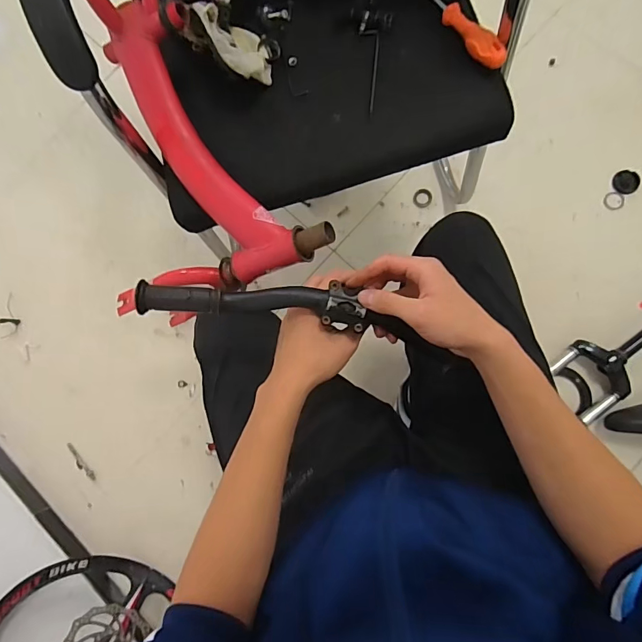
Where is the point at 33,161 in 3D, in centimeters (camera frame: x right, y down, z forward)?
(-77.6, -43.2, 113.1)

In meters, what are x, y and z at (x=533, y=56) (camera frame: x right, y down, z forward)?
(0.510, -0.637, 1.006)

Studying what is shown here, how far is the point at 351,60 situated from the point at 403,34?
0.245 ft

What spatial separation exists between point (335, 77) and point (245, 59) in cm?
12.4

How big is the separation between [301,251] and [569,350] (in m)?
0.693

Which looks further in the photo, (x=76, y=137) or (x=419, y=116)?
(x=76, y=137)

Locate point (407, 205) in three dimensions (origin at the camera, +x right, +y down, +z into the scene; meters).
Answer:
(0.208, -0.279, 1.012)

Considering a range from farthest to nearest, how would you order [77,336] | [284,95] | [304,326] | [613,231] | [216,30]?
1. [77,336]
2. [613,231]
3. [284,95]
4. [216,30]
5. [304,326]

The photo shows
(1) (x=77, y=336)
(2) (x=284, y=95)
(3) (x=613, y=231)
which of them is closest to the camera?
(2) (x=284, y=95)

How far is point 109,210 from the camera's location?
3.559 feet

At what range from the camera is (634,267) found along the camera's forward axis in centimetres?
93.9

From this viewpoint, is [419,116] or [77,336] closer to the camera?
[419,116]

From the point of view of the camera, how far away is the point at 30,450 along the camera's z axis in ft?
3.406

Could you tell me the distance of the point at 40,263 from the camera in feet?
3.649

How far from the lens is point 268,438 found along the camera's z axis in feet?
1.256

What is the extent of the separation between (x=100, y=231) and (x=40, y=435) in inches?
21.00

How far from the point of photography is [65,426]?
104.1 cm

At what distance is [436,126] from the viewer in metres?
0.560

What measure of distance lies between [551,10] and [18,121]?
141.4cm

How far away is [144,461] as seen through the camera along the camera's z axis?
39.92 inches

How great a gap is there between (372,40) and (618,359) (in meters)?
0.780

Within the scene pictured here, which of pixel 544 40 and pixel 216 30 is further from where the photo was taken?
pixel 544 40

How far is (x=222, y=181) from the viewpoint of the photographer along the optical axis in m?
0.551
